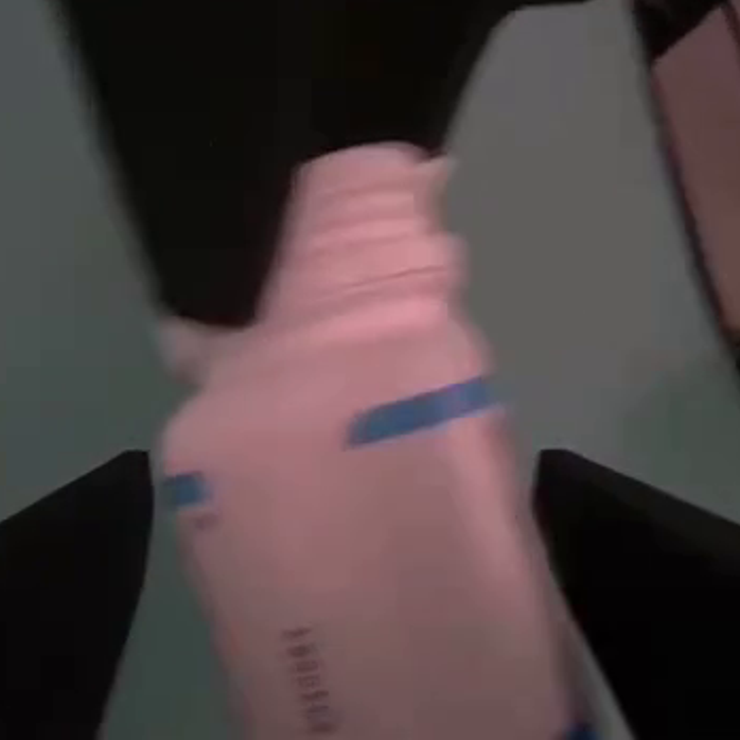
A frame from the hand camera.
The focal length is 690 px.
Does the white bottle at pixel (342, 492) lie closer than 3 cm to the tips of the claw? no
